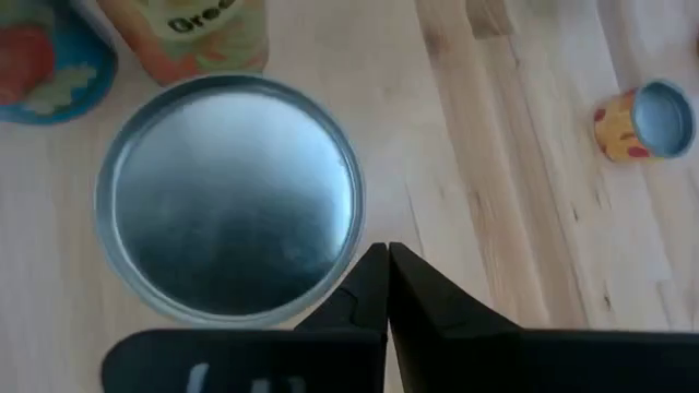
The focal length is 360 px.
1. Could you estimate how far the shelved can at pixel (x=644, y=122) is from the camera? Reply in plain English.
28 centimetres.
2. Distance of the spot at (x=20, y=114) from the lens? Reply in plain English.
It's about 17 centimetres away.
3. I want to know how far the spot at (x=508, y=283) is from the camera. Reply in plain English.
Depth: 28 centimetres.
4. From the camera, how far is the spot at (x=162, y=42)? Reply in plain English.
The camera is 13 centimetres from the spot at (x=162, y=42).
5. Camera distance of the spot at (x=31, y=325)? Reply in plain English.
Around 18 centimetres.
